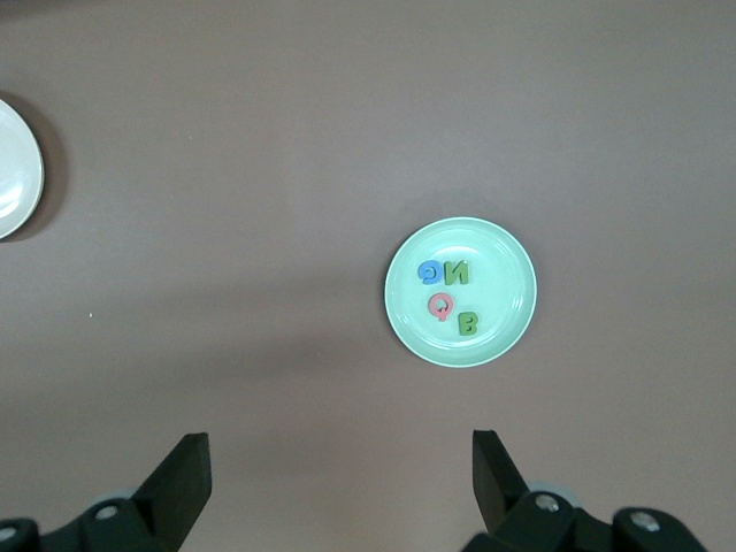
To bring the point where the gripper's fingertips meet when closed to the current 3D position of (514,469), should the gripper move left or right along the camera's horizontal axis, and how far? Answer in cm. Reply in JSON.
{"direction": "right", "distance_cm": 5.0}

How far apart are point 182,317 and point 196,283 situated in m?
0.052

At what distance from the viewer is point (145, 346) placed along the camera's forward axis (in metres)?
0.613

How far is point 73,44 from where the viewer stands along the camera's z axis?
564mm

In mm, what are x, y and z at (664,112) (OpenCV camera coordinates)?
(378, -214, 568)

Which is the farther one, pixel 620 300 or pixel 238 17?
pixel 620 300

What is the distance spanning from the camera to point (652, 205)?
0.582 meters

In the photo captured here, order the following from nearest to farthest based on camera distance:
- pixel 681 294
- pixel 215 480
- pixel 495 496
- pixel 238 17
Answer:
pixel 495 496 < pixel 238 17 < pixel 681 294 < pixel 215 480

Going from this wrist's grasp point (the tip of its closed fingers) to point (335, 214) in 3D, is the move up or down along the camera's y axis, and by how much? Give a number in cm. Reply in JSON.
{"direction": "up", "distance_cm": 14.3}

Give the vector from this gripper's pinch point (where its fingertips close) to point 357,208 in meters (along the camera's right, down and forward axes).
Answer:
(-0.007, -0.151, 0.424)

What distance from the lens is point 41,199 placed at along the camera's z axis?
0.588 metres

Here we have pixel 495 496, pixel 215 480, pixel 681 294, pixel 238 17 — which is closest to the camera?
pixel 495 496

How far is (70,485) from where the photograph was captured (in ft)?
2.095

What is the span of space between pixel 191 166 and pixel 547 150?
1.529 feet

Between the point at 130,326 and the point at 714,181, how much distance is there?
80.6 centimetres

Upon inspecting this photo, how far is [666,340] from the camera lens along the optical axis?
0.604 metres

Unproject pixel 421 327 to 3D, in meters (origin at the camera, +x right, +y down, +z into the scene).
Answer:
(0.068, 0.066, 0.599)

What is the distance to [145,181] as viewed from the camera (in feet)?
1.920

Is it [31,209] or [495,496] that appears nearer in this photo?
[495,496]

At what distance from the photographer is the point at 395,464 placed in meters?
0.630

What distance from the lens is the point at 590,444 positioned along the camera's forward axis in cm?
62.3

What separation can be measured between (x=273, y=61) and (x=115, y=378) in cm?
48.2

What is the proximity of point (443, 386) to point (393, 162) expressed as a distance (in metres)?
0.311

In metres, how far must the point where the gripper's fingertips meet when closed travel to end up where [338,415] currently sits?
0.479

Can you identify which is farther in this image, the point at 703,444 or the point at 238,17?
the point at 703,444

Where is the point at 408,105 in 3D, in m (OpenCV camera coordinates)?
(0.049, -0.222, 0.571)

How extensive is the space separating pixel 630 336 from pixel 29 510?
89.1 centimetres
